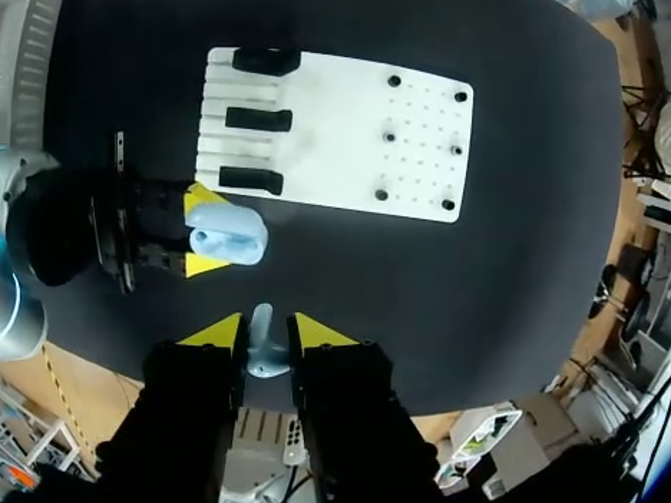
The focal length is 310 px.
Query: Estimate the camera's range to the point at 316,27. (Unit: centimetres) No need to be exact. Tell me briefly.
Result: Along the camera's viewing axis, the point at 316,27 is 25 cm out.
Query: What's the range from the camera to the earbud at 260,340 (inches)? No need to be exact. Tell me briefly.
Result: The earbud at 260,340 lies at roughly 4 in from the camera.
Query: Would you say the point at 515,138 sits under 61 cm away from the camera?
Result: Yep.
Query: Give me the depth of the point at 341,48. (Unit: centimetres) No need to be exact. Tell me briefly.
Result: The estimated depth of the point at 341,48 from the camera is 26 cm.
